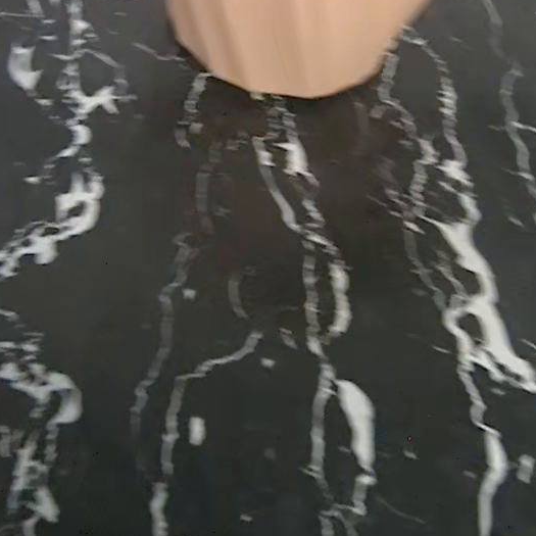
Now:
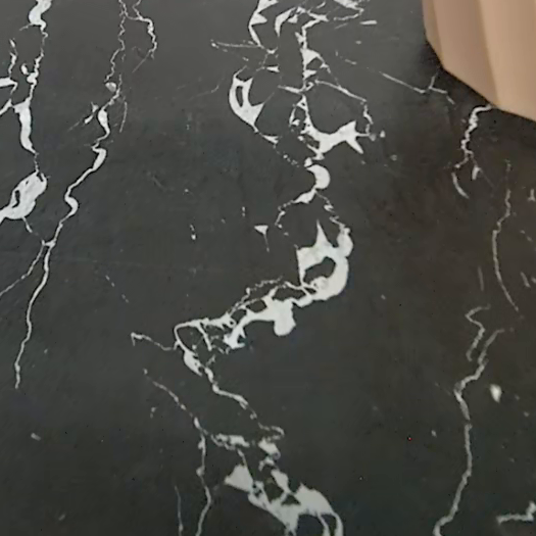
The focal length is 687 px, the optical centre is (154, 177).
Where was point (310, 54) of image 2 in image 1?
[80, 24]
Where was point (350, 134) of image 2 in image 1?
[107, 97]
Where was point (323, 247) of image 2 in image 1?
[78, 193]
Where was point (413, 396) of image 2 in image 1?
[134, 301]
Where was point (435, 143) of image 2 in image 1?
[169, 104]
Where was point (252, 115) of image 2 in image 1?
[30, 81]
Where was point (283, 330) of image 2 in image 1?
[45, 259]
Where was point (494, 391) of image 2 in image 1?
[188, 292]
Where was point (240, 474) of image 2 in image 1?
[8, 368]
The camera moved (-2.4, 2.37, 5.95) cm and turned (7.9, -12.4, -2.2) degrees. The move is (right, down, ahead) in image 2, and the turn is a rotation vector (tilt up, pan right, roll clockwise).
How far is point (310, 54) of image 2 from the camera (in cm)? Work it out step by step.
Same point in image 1: (80, 24)
Lens distortion: small, but non-square pixels can throw off triangulation
Depth by eye: about 27.2 cm
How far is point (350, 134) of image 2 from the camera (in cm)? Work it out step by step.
Same point in image 1: (107, 97)
Lens distortion: small
Without the rotation = (107, 97) rotated by (-7.9, 12.4, 2.2) degrees = (258, 193)
Disparity in x = 258 - 350 = -92 px
Pixels from centre = 258 - 154 = 104 px
Depth = (focal length * move right - pixels from centre * move ahead) / disparity = (687 * (-2.4) - 104 * 5.95) / (-92) = (-1648.8 - 618.8) / (-92) = -2267.6 / (-92) = 24.6 cm
